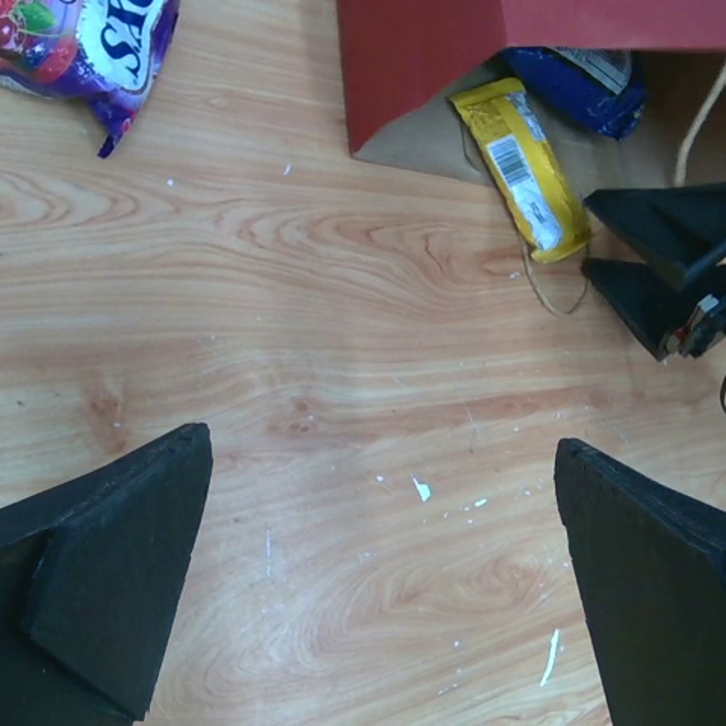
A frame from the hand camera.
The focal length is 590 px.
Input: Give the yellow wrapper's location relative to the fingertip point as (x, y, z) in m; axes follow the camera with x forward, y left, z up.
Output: (0.241, -0.111, 0.120)
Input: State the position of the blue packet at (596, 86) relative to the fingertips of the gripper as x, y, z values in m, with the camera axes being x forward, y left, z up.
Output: (0.252, -0.147, 0.212)
